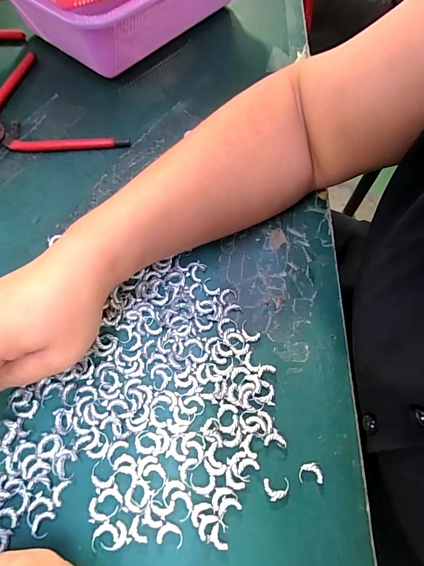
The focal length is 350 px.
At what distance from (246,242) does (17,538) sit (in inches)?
9.66

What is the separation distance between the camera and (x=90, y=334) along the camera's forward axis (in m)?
0.21

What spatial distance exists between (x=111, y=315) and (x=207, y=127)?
0.502 feet

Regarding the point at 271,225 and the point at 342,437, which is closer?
the point at 342,437

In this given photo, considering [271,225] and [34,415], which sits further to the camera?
[271,225]

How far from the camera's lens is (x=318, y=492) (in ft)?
0.71

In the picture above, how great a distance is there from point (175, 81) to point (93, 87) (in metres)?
0.09

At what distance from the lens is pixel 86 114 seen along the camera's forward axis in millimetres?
352

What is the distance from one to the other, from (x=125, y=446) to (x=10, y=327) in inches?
4.04

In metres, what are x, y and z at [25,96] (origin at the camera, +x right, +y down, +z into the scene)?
(-0.192, -0.192, 0.363)

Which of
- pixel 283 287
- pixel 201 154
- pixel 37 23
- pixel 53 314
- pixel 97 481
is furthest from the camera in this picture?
pixel 37 23

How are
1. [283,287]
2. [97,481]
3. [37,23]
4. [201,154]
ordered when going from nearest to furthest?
[97,481] → [201,154] → [283,287] → [37,23]

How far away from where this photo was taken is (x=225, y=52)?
0.41 meters

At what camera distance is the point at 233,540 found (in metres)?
0.20

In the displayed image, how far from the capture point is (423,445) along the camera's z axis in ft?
0.56

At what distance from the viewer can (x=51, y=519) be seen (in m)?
0.20

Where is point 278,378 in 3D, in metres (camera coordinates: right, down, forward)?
(0.046, 0.066, 0.245)

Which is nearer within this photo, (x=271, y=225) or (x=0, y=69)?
(x=271, y=225)

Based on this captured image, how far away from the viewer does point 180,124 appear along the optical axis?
0.35 meters

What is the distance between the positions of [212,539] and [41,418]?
0.13 meters

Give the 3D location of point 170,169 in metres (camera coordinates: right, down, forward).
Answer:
(-0.028, -0.078, 0.243)

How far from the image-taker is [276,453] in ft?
0.73

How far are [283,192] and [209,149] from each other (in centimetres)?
6.6
